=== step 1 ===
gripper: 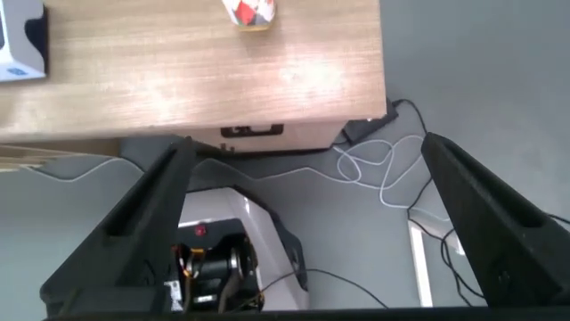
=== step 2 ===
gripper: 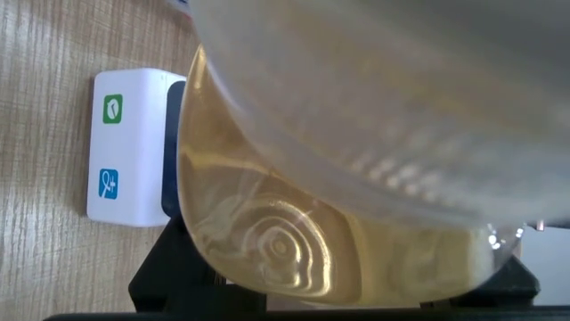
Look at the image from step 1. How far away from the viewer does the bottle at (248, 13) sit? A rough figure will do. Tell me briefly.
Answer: Roughly 35cm from the viewpoint.
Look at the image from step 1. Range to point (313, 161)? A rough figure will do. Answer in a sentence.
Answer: I'd estimate 114cm.
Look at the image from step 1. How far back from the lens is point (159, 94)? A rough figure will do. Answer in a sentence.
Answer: That's 40cm.
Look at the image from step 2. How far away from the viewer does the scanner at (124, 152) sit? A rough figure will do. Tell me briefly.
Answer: Estimated at 17cm.
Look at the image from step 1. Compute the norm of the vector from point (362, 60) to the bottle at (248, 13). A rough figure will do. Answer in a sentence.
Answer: I'd say 16cm.
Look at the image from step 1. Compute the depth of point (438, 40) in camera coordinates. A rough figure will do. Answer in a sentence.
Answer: It's about 112cm away.
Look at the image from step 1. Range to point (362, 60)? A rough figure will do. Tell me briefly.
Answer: Roughly 39cm from the viewpoint.
